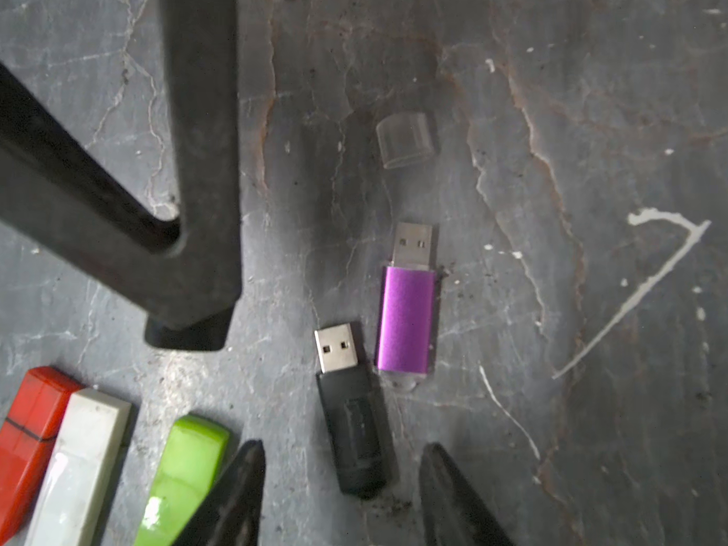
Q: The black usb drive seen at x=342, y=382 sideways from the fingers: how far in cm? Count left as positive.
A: 0.2
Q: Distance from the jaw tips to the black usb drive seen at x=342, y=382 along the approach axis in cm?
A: 2.2
